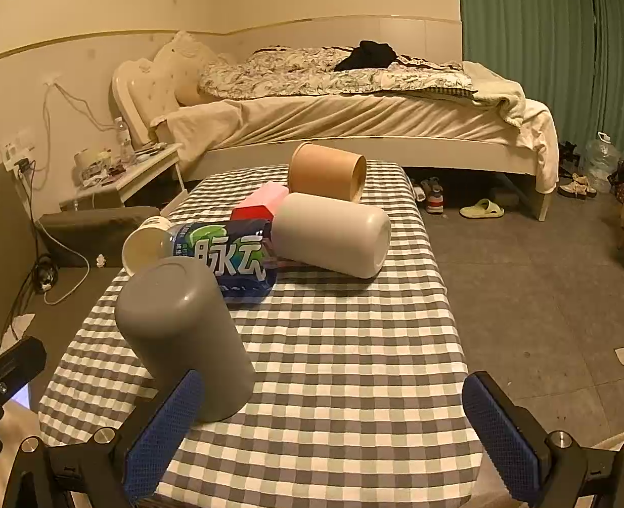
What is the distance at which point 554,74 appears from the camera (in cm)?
193.9

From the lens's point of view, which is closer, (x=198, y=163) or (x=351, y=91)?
(x=351, y=91)

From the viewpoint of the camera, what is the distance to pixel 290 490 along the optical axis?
0.145 meters

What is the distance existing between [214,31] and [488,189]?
2459mm

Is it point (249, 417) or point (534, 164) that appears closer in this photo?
point (249, 417)

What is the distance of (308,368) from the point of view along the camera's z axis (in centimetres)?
22.1

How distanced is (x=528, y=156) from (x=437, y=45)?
1.659m

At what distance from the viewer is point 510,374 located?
67.6 cm

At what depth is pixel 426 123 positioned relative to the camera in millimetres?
1178

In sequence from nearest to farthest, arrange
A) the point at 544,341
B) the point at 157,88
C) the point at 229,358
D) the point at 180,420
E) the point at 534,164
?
the point at 180,420, the point at 229,358, the point at 544,341, the point at 534,164, the point at 157,88

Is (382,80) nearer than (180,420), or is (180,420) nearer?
(180,420)

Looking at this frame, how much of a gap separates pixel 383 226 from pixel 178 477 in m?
0.258

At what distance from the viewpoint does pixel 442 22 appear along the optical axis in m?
1.954

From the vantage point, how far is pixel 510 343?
758 mm

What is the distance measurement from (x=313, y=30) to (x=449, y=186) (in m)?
1.834

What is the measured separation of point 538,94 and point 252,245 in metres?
3.255

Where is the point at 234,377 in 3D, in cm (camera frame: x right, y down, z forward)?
(-5.1, 7.8, 18.7)

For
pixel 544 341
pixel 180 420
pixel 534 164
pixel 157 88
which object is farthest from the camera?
pixel 157 88

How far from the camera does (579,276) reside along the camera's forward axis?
0.933m

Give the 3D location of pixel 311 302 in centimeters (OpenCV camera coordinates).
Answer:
(-0.1, 4.4, 28.0)

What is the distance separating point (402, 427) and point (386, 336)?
0.262ft

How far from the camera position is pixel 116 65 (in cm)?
114.6

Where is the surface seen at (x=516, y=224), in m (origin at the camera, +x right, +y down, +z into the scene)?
(0.992, -0.167, 1.290)
